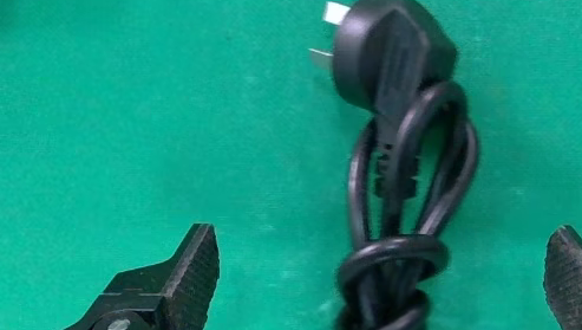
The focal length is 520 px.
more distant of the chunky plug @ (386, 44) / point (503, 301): point (503, 301)
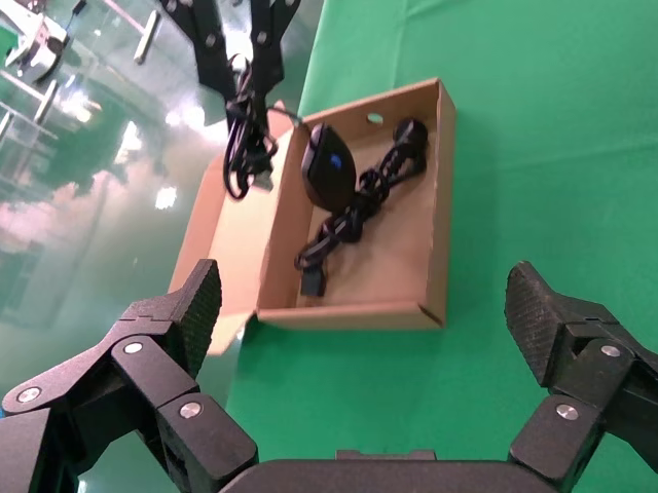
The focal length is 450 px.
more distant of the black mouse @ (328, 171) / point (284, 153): point (284, 153)
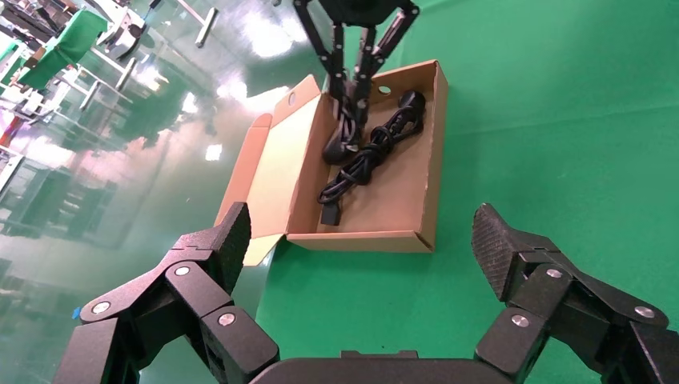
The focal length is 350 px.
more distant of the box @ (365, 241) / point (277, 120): point (277, 120)
